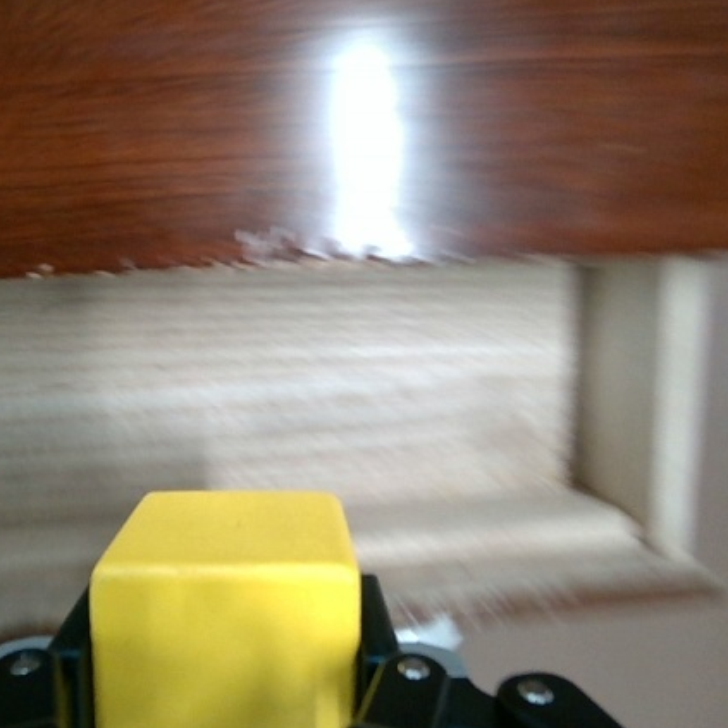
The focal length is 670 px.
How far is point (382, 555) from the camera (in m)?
0.249
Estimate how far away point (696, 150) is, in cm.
20.1
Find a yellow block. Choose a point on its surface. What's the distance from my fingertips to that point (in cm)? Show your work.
Where the fingertips would meet: pixel (241, 610), depth ≈ 16.4 cm
Yellow block: pixel (224, 592), depth ≈ 12.7 cm
Forward = object depth − fingertip depth = 12.7 − 16.4 = -3.7 cm
Right of the fingertips ≈ -0.1 cm
Down from the fingertips ≈ -1.7 cm
Total distance = √(forward² + right² + down²) = √((-3.7)² + (-0.1)² + (-1.7)²) = 4.1 cm
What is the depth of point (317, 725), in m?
0.131
